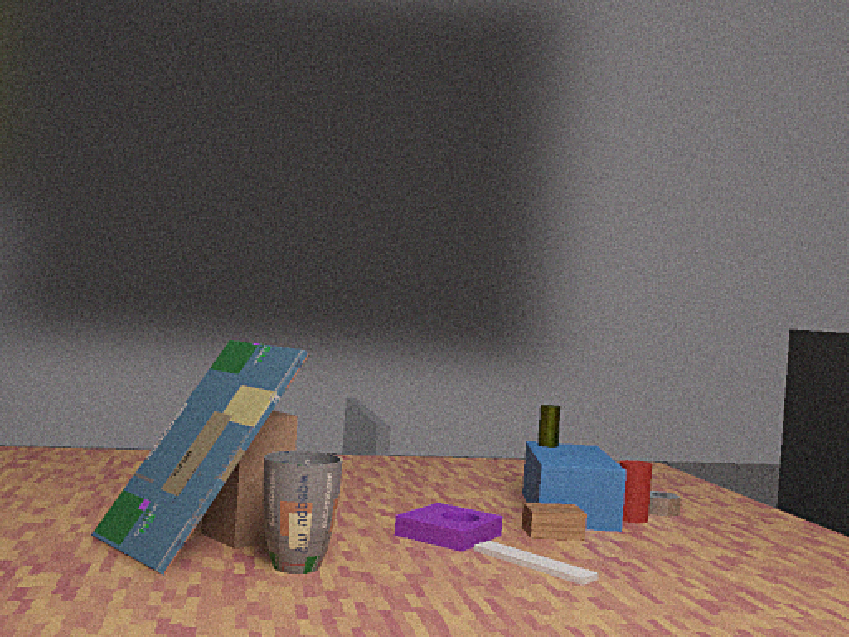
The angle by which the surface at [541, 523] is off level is 89 deg.
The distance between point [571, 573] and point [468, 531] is 10.9 centimetres.
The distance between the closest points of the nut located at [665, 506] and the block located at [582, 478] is 4.6 centimetres.
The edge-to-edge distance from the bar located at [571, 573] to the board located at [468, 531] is 0.6 centimetres.
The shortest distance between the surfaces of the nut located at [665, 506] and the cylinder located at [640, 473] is 2.1 centimetres.
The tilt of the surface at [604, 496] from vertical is 0 deg.
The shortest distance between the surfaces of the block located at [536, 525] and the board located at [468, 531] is 2.8 centimetres.
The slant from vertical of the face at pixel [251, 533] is 0 deg.
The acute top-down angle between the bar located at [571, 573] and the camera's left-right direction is 43 deg.
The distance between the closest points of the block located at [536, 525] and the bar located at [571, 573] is 5.7 centimetres.
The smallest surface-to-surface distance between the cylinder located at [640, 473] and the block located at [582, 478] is 0.7 centimetres.
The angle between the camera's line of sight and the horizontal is 1 deg.
